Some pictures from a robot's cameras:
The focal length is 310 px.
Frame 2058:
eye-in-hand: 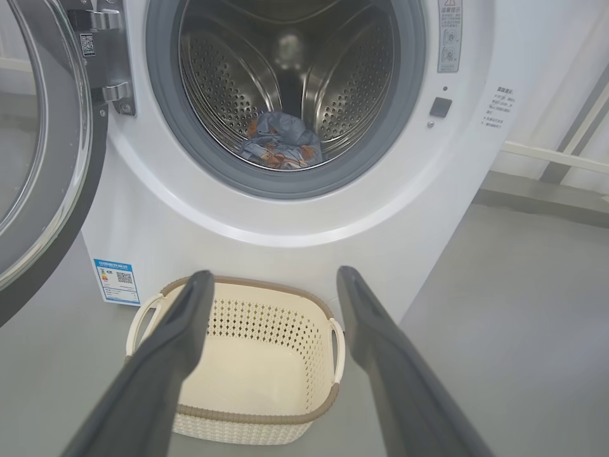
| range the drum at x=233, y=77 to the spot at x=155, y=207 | 12.5 inches. |
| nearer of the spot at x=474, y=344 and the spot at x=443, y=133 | The spot at x=443, y=133. |
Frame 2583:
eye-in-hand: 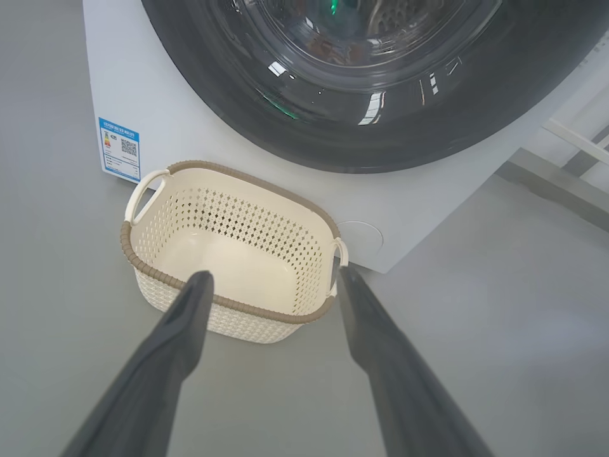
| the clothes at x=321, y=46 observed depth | 14.3 inches. |
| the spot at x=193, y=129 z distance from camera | 17.0 inches. |
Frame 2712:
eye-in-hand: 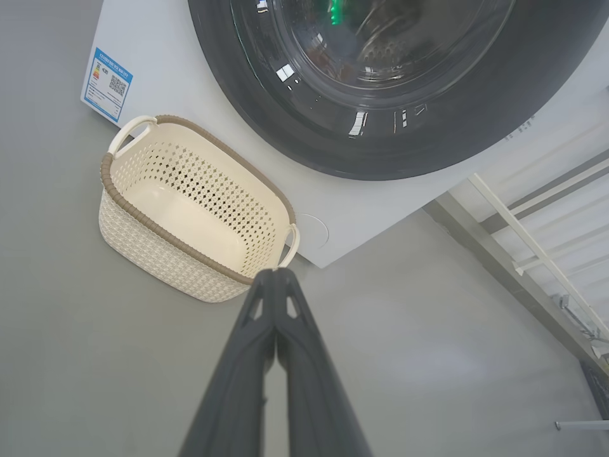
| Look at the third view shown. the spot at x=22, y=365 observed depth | 12.2 inches. |
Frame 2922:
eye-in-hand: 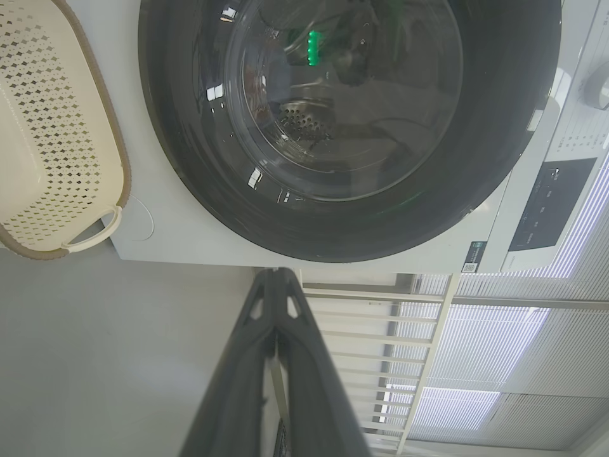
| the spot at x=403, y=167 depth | 16.5 inches. |
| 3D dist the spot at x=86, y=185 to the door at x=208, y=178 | 7.9 inches. |
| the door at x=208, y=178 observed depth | 16.1 inches. |
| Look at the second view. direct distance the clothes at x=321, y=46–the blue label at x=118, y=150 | 13.7 inches. |
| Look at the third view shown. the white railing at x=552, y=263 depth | 62.0 inches. |
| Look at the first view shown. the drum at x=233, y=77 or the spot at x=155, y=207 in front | The spot at x=155, y=207. |
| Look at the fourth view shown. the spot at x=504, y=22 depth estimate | 11.9 inches. |
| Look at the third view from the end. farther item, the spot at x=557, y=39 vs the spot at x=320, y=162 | The spot at x=320, y=162. |
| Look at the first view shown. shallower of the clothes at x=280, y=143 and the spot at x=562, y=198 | The clothes at x=280, y=143. |
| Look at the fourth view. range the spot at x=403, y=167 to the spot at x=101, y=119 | 16.6 inches. |
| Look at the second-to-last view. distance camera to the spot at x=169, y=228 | 20.5 inches. |
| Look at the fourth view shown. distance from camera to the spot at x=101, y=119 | 16.1 inches. |
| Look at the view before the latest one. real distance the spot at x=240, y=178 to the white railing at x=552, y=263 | 67.0 inches. |
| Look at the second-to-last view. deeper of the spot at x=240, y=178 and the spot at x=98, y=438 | The spot at x=240, y=178. |
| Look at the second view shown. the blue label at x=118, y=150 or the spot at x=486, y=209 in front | The blue label at x=118, y=150. |
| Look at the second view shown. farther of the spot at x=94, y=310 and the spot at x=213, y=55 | The spot at x=94, y=310. |
